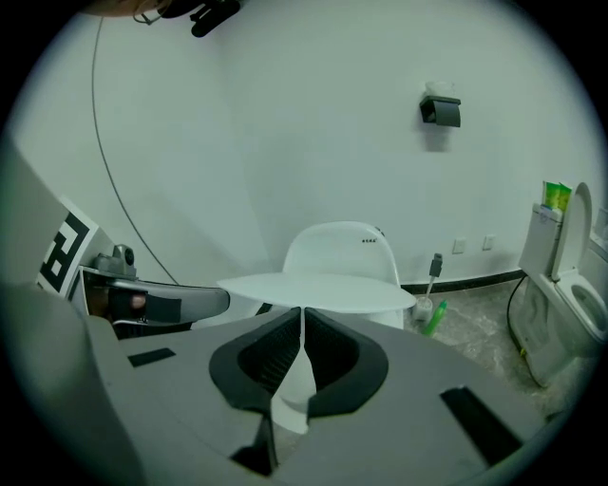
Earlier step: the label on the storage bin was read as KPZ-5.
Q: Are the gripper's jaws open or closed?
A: Closed or nearly closed
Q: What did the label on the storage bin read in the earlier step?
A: The label on the storage bin read KPZ-5.
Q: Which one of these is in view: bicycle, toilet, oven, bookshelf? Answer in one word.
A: Toilet
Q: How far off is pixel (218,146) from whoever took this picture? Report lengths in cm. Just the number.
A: 63.2
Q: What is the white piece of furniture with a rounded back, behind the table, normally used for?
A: It is a chair, normally used for sitting on.
